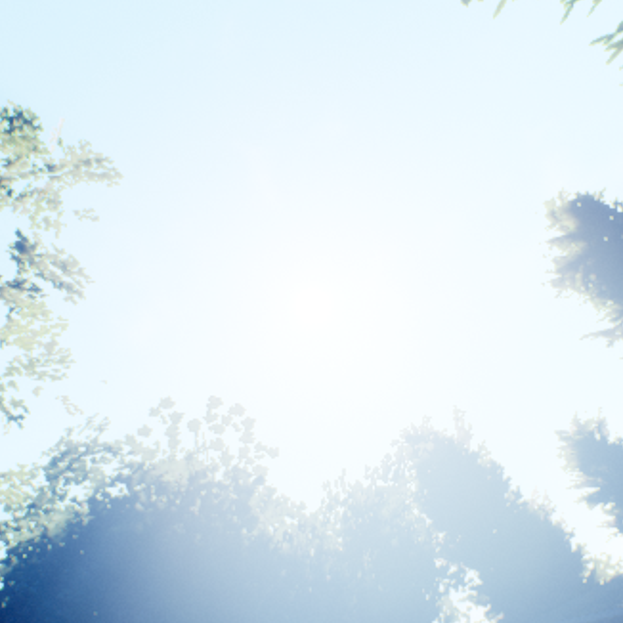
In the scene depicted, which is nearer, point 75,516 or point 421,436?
point 75,516

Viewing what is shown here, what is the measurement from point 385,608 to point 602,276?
2091cm

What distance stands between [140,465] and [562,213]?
27.0 metres

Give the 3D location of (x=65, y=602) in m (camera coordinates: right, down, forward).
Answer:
(-11.04, 13.47, 27.85)

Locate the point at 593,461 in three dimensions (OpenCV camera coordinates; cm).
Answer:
(1705, 912, 3418)

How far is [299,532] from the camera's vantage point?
101 feet

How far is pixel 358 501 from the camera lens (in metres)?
30.7

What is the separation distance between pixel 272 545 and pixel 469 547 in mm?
10574

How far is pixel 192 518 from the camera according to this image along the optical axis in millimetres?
29451

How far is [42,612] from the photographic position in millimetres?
30313

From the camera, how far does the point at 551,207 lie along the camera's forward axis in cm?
3359

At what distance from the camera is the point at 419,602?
27334mm

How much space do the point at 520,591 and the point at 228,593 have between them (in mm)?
13634

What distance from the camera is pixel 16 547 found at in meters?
30.6

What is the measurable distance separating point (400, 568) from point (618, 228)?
21733mm

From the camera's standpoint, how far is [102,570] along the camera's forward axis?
26.4 m

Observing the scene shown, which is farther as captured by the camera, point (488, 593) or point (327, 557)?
point (327, 557)

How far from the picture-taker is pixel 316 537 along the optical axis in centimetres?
3000

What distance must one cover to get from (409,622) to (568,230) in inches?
911

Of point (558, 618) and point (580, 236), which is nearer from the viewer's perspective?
point (558, 618)

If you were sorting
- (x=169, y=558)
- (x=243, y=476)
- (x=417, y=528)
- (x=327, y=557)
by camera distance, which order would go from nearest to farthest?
(x=169, y=558)
(x=417, y=528)
(x=327, y=557)
(x=243, y=476)

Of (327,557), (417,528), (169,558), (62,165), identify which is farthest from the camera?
(327,557)

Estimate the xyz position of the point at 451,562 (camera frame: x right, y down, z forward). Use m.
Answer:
(6.88, 12.32, 27.77)
